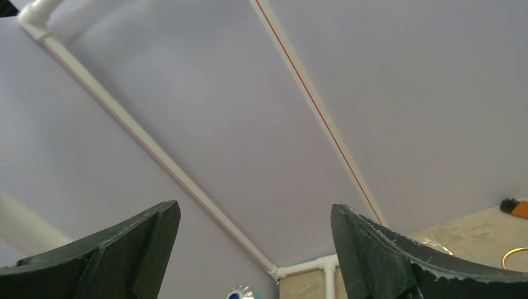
Give me the side offset to the white pipe at (26, 230), measured from the fingertips. Reply in plain English.
Laterally, the white pipe at (26, 230) lies away from the gripper tips by 34.9 cm left.
How far past the fingertips, in the pointing direction, is the white pipe at (26, 230)? Reply in plain English.
Counting only the direction the gripper points, the white pipe at (26, 230) is ahead of the jaw tips by 9.4 cm.
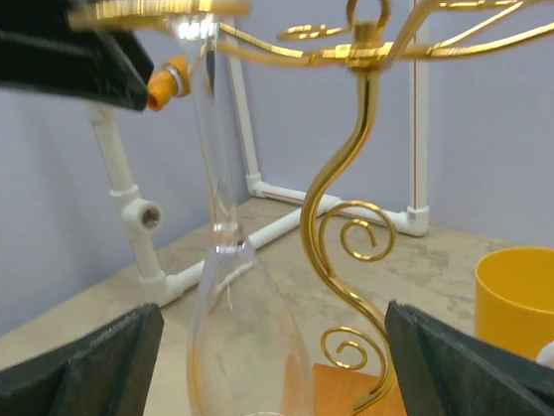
Give me the side offset to the gold rack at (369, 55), measured from the fingertips. Reply in plain English.
Laterally, the gold rack lies away from the gripper tips by 4.1 cm right.
How far past the fingertips, in the pointing direction, is the gold rack? Reply in plain English.
Counting only the direction the gripper points, the gold rack is ahead of the jaw tips by 9.8 cm.
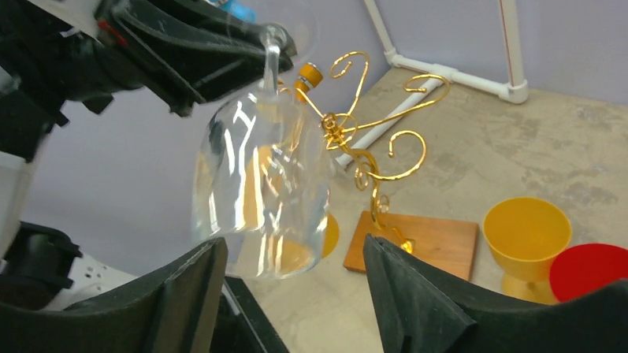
Give me the side offset to the red bowl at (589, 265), measured from the fingertips. Reply in plain English.
Laterally, the red bowl lies away from the gripper tips by 29.3 cm right.
How far past the fingertips, in the pointing direction, is the red bowl? Reply in plain English.
Counting only the direction the gripper points, the red bowl is ahead of the jaw tips by 7.9 cm.
